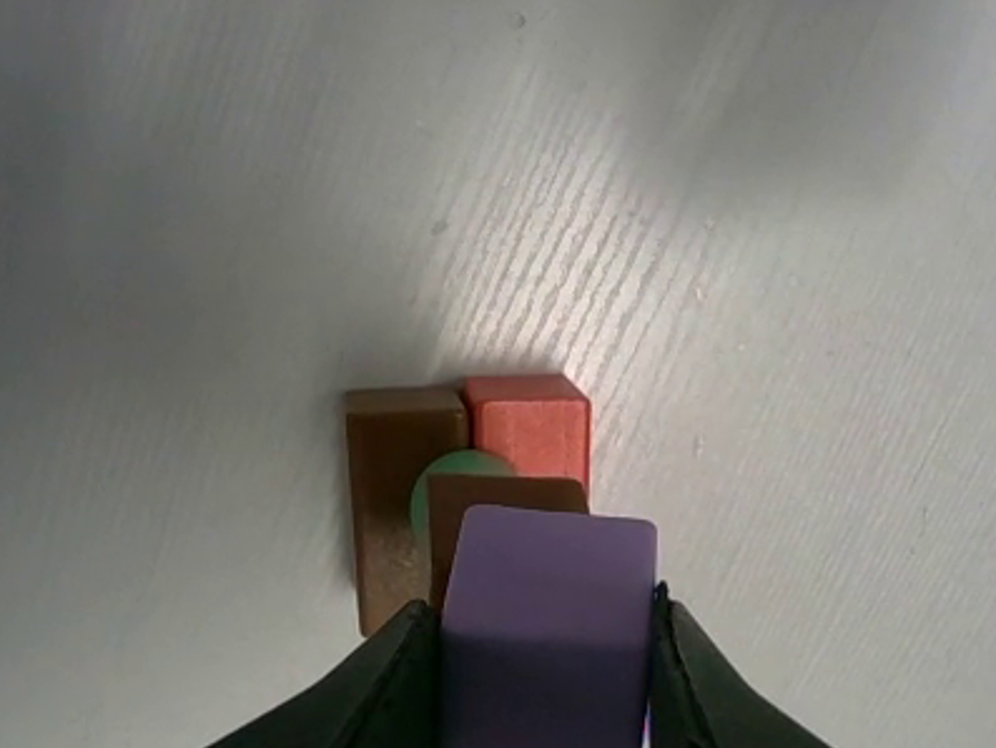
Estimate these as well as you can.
With scissors working down from the picture's top, which of the brown block at pixel (400, 427) or the lilac block at pixel (550, 591) do they reach first? Answer in JSON. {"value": "the brown block"}
If a cursor that belongs on the lilac block at pixel (550, 591) sat on the brown block at pixel (400, 427) instead, which way would it be off, right or left? Answer in JSON. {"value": "left"}
If the photo were rotated 180 degrees, which side of the brown block at pixel (400, 427) would the lilac block at pixel (550, 591) be on, right or left? Answer in JSON. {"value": "left"}
Would the lilac block at pixel (550, 591) have a smaller row number than the brown block at pixel (400, 427) in an image array where row 0 is the top? Answer in JSON. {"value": "no"}
